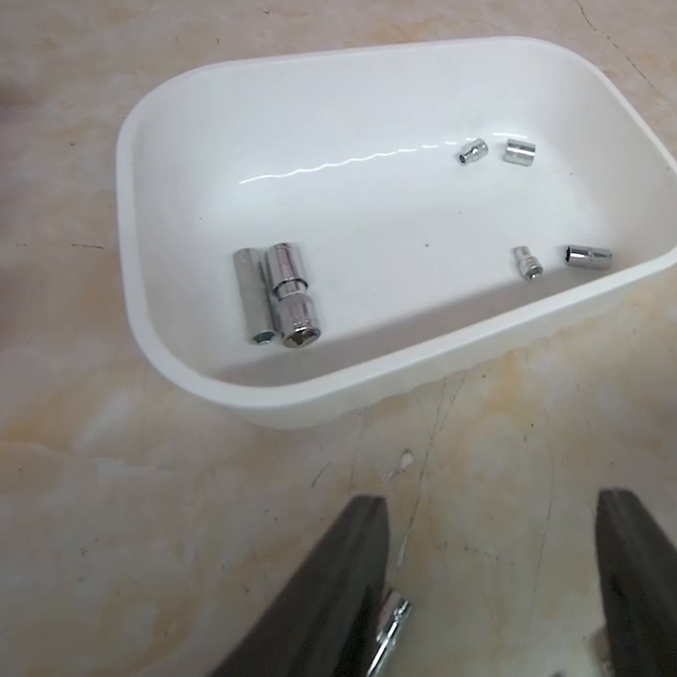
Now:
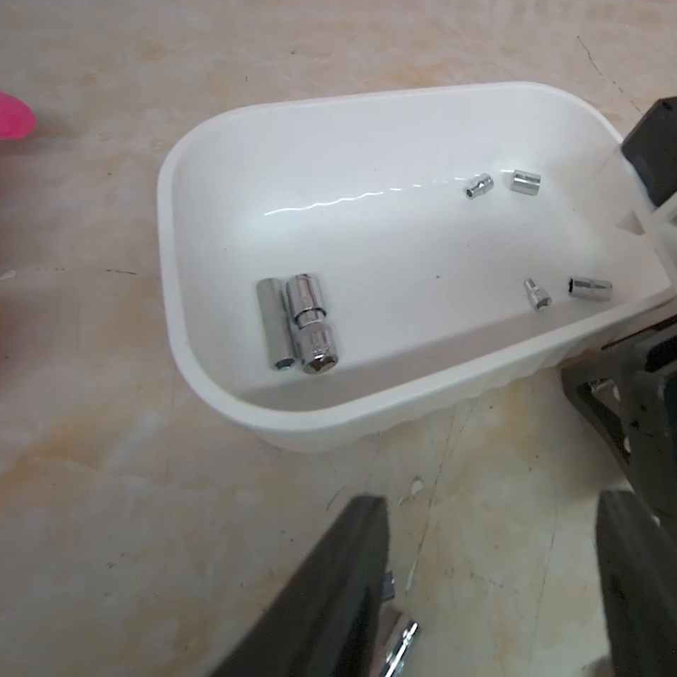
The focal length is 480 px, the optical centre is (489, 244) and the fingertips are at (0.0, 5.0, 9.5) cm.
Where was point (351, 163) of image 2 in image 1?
[332, 126]
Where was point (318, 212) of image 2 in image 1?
[300, 179]
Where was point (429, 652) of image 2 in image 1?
[422, 627]
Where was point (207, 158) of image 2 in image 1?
[172, 120]
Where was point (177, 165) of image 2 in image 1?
[138, 127]
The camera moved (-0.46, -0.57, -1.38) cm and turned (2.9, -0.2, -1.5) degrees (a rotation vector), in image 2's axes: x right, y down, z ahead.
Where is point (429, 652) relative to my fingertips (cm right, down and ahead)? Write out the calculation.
Same point in image 1: (422, 627)
Lens distortion: small
Corrected for the turn = (422, 627) rotated by (-2.9, 0.2, 1.5) degrees = (410, 666)
Shift in x = 410 - 429 = -19 px
Pixels from centre = 410 - 489 = -79 px
Depth = (focal length · move right - pixels from centre · move ahead) / shift = (480 · (-0.46) - (-79) · (-1.38)) / (-19) = (-220.8 - 109.02) / (-19) = -329.82 / (-19) = 17.4 cm
Right of the camera ≈ -2.2 cm
Down from the camera ≈ 13.9 cm
Offset = (right, down, depth) - fingertips = (-2.2, 13.9, 17.4) - (0.0, 5.0, 9.5) = (-2.2, 8.9, 7.9) cm
Is that point where the fingertips would close? no
